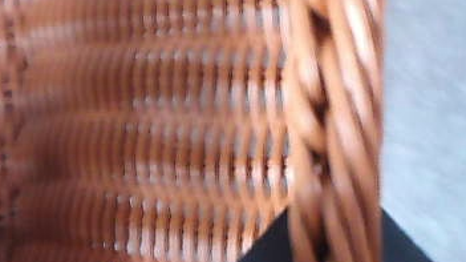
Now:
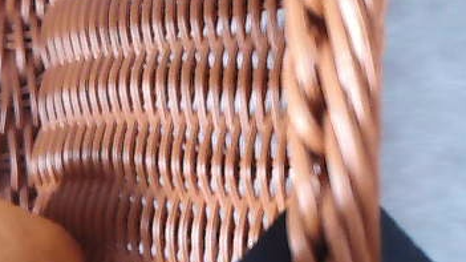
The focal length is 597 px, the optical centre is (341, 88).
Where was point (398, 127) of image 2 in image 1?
hidden
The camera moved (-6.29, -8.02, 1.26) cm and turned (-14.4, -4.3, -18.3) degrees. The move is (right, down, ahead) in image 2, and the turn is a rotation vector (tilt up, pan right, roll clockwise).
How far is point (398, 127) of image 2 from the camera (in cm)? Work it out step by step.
Same point in image 1: hidden, so can't triangulate
Depth ~ 27.4 cm
